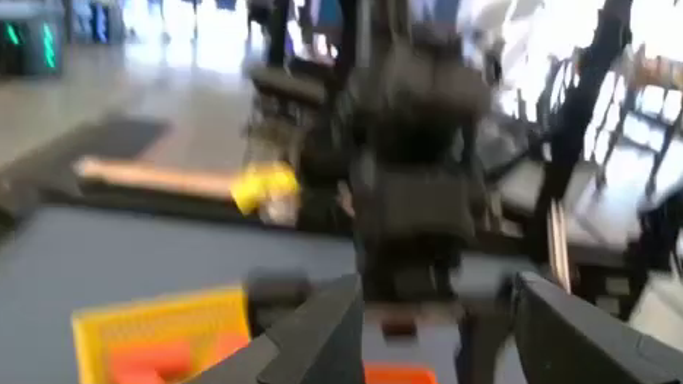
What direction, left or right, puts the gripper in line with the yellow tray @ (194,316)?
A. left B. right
A
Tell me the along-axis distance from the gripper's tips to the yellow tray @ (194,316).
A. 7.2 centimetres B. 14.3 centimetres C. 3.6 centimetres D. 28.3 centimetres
D
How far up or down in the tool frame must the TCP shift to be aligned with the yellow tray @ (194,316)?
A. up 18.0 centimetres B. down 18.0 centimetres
B
